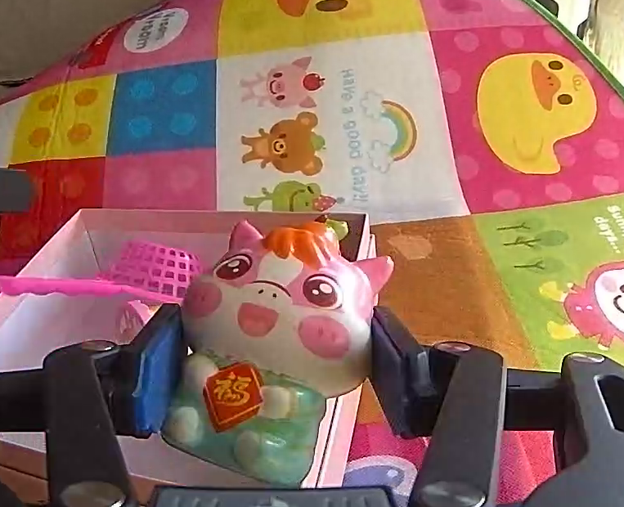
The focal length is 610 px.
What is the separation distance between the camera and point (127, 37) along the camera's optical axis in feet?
1.953

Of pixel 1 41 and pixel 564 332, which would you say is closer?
pixel 564 332

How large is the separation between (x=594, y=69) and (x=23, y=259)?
0.553 metres

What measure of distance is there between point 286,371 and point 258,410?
0.033 feet

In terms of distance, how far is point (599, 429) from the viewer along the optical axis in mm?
69

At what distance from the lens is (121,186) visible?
510 mm

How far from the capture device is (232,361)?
0.421 feet

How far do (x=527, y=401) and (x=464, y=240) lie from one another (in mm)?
367

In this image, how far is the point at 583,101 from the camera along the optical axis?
0.516 meters

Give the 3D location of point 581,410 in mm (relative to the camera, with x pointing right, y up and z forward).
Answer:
(36, -22, 75)

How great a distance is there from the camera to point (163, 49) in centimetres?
56.9

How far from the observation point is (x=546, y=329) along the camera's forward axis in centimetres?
36.2

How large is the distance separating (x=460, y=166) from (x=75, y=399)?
466 millimetres

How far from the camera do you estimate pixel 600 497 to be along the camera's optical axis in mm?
56

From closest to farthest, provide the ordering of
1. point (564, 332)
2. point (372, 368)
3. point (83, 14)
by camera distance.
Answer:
point (372, 368) → point (564, 332) → point (83, 14)

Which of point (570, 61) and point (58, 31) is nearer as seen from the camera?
point (570, 61)

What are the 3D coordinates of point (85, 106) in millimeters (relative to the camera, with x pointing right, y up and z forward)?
(-217, 138, 543)

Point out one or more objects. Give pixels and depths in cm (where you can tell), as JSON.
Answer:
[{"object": "pink net scoop", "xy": [143, 271]}, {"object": "patchwork play mat", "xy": [576, 144], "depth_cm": 50.6}, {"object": "cardboard box", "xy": [69, 266]}, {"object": "pig figurine", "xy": [278, 340], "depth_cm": 12.7}]
